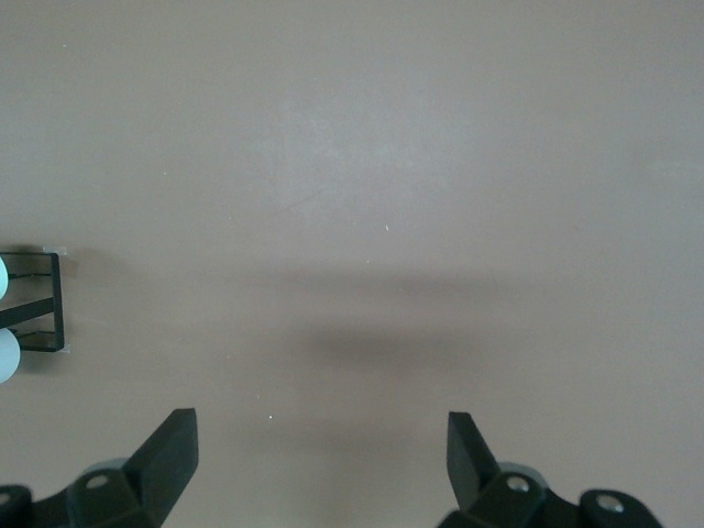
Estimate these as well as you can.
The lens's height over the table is 0.535 metres.
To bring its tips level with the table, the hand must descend 0.382 metres.
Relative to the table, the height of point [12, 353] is 0.080 metres.
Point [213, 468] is 0.000 metres above the table.
